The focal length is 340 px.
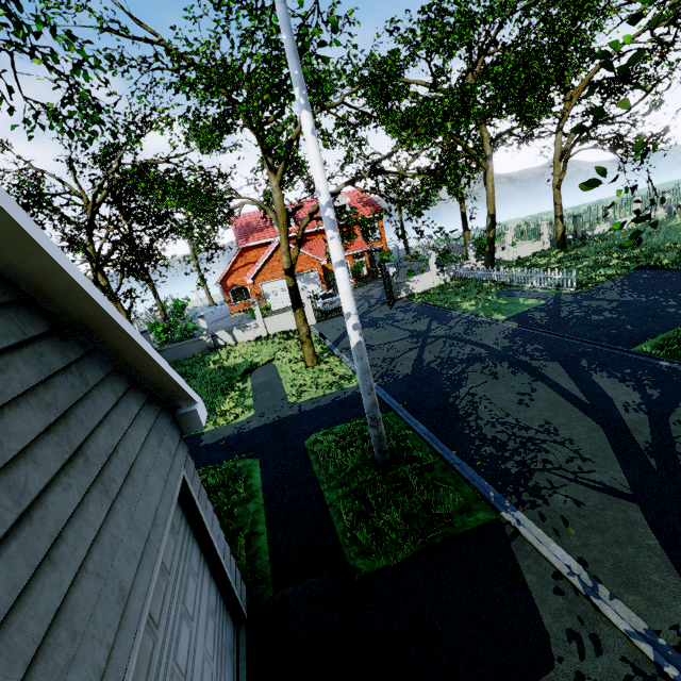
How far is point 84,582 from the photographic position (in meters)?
1.95

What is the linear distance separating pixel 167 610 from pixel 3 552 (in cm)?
203

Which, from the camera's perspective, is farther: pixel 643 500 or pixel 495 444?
pixel 495 444

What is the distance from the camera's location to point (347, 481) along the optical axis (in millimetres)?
7504

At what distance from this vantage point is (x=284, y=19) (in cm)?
530

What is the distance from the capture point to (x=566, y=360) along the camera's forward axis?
10.6m

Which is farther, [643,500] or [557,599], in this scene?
[643,500]

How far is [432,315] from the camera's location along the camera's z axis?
1845 cm

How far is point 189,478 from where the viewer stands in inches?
165

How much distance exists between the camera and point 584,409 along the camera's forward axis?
8.13 m

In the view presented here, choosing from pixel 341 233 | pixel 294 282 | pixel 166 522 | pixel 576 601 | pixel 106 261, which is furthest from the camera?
pixel 106 261

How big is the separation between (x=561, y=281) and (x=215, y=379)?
17.4 metres

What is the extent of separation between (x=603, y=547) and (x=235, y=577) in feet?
17.7

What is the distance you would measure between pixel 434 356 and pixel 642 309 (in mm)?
7784

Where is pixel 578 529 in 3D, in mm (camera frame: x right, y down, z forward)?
(3779, 3001, 5410)

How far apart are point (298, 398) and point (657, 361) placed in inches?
421

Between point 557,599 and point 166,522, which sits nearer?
point 166,522

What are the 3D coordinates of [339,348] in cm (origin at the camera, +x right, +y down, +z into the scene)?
(-3, 39, 1678)

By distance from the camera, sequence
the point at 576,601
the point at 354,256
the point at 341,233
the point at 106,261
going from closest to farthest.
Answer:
the point at 576,601
the point at 341,233
the point at 106,261
the point at 354,256

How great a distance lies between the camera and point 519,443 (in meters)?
7.55

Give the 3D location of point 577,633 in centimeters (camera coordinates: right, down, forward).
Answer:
(289, 357, 415)

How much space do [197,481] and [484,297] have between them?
59.7 feet

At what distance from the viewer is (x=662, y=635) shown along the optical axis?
3994 mm
